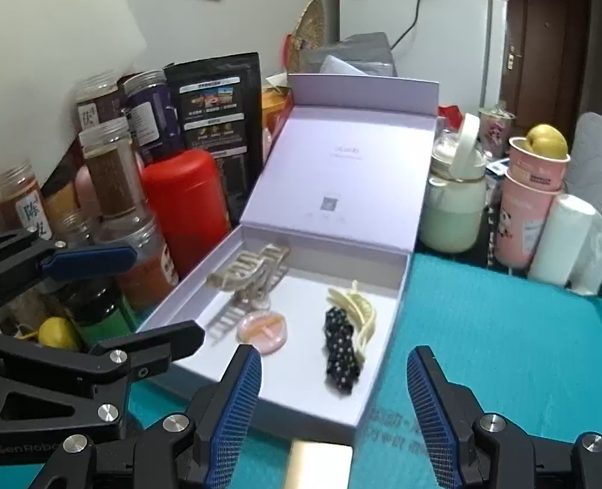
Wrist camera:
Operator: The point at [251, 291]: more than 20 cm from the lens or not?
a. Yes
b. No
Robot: a.
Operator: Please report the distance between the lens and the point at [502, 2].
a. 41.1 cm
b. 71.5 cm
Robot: b.
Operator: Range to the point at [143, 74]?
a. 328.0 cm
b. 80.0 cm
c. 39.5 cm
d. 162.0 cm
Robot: c.
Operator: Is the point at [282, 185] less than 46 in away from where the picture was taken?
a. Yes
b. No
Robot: a.
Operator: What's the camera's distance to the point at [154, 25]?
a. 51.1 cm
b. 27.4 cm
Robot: a.
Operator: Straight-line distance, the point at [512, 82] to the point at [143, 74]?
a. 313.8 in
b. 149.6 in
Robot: b.
